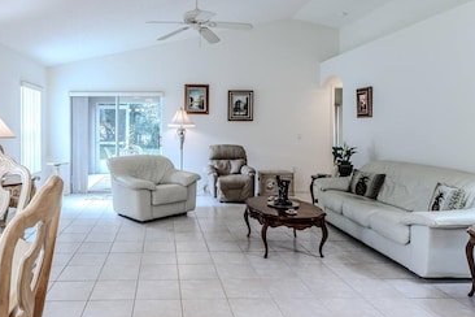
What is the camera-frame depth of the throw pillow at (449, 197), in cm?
375.0
